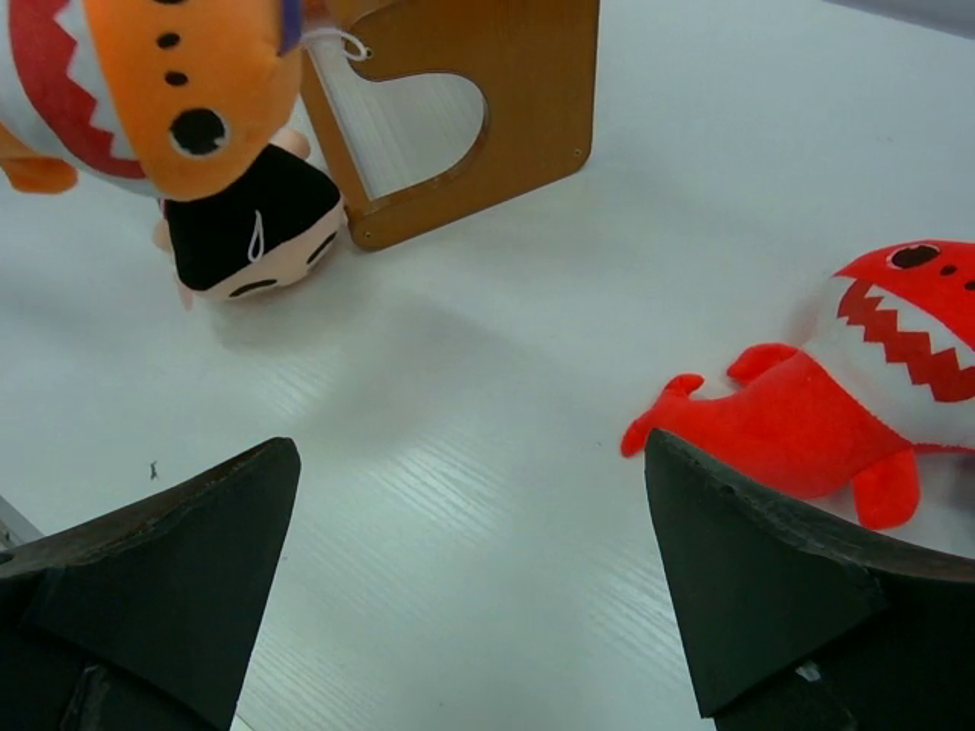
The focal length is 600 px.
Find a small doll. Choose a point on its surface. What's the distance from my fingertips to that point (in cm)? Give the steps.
Where the fingertips would meet: at (469, 447), depth ≈ 14.9 cm
Small doll: at (241, 242), depth ≈ 37.3 cm
Forward = object depth − fingertip depth = 37.3 − 14.9 = 22.4 cm
Right of the fingertips ≈ -15.0 cm
Down from the fingertips ≈ -9.8 cm
Total distance = √(forward² + right² + down²) = √(22.4² + (-15.0)² + (-9.8)²) = 28.7 cm
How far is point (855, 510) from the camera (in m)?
0.30
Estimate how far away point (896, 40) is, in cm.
49.1
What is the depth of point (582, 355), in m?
0.40
